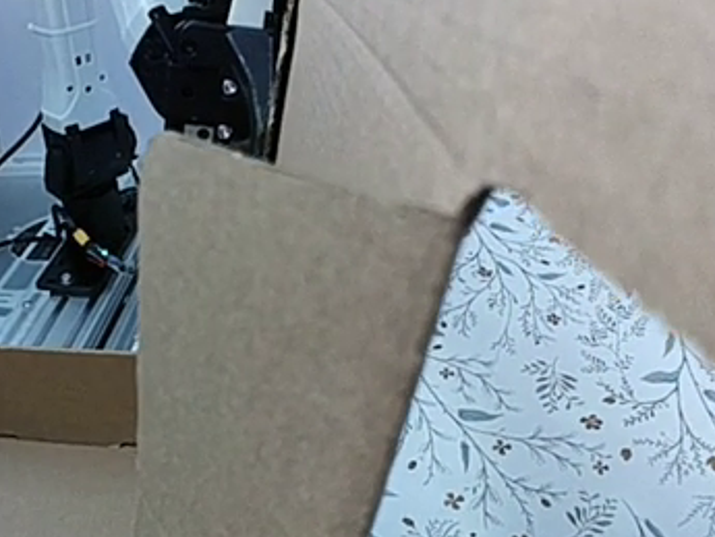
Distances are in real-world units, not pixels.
Prompt: Let me check the distance from the point at x=38, y=459 to the point at x=664, y=469.
Response: It comes to 449 mm.

Prompt: How far is it from the point at x=473, y=465 over to the point at x=63, y=529?
Response: Just about 281 mm.

Prompt: What's the depth to the point at x=121, y=1?
Response: Approximately 440 mm.

Prompt: For the point at x=222, y=57 and the point at x=104, y=484, whose distance to the camera is larger?
Response: the point at x=104, y=484

Prompt: Is the point at x=664, y=469 or is the point at x=63, y=529 the farther one from the camera?
Response: It's the point at x=664, y=469.

